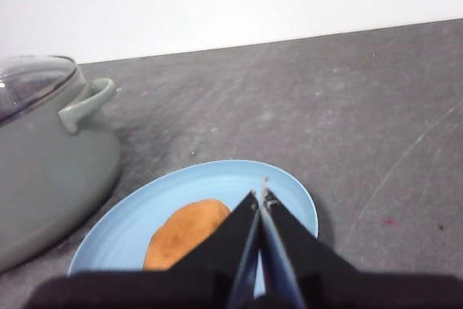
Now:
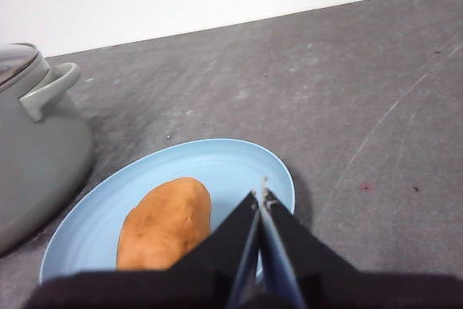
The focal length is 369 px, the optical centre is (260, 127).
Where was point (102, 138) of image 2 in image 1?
[128, 150]
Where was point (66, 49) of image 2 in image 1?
[97, 58]
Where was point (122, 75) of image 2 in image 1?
[150, 87]
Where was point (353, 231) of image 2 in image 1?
[375, 266]
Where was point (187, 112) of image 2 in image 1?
[212, 130]
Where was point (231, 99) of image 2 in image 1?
[256, 120]
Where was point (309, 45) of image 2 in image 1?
[335, 69]
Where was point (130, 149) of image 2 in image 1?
[156, 162]
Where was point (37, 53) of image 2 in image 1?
[76, 68]
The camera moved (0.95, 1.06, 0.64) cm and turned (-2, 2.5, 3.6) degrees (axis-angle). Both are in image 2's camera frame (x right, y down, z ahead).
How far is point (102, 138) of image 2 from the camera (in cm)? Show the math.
Same point in image 1: (128, 150)
Lens distortion: small
With the camera's turn undone = (128, 150) rotated by (2, -2.5, -3.6) degrees = (111, 146)
Parallax in x = 111 − 102 = 9 px, too small to triangulate
Depth ≈ 48.7 cm
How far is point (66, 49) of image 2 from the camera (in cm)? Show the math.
Same point in image 1: (97, 58)
Lens distortion: small
With the camera's turn undone = (97, 58) rotated by (2, -2.5, -3.6) degrees = (72, 54)
Parallax in x = 72 − 66 = 6 px, too small to triangulate
Depth ≈ 91.1 cm
